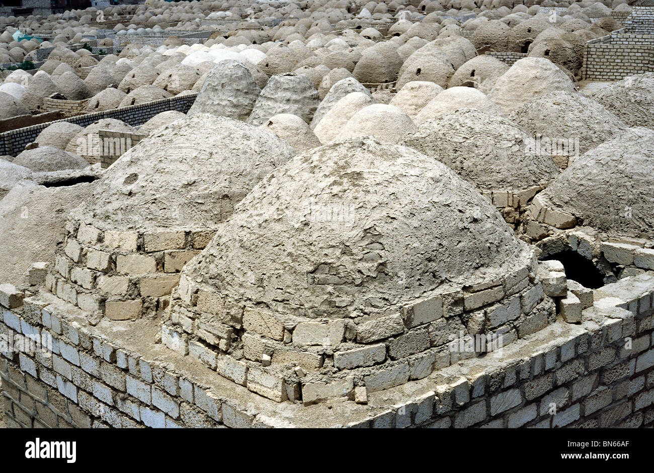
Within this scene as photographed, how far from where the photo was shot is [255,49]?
25.2 metres

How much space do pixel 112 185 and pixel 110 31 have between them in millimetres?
36989

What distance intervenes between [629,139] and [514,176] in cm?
119

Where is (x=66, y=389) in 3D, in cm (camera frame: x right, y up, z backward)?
(-213, -125, -622)

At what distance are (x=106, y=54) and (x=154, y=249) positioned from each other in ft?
101

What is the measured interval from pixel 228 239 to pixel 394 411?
1712 millimetres

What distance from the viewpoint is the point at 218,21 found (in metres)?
42.5

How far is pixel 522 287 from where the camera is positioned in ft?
17.8

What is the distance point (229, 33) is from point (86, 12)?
19211 mm

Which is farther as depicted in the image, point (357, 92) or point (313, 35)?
point (313, 35)

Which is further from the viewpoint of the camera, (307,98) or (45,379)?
(307,98)

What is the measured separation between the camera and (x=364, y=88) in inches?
568

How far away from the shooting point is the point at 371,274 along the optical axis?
4844 mm

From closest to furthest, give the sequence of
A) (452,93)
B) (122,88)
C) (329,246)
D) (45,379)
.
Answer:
(329,246) < (45,379) < (452,93) < (122,88)

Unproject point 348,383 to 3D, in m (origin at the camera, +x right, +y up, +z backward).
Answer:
(0.13, -0.91, -4.71)

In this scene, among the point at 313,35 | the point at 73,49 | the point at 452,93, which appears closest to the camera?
the point at 452,93

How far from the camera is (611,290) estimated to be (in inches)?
246

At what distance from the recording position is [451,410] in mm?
4875

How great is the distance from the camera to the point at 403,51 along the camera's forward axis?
70.3 ft

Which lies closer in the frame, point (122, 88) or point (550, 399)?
point (550, 399)

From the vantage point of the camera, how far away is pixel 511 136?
8.12 meters

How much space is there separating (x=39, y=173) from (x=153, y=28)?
33357 millimetres

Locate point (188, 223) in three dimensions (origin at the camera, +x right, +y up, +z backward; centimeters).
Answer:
(-111, 10, -610)
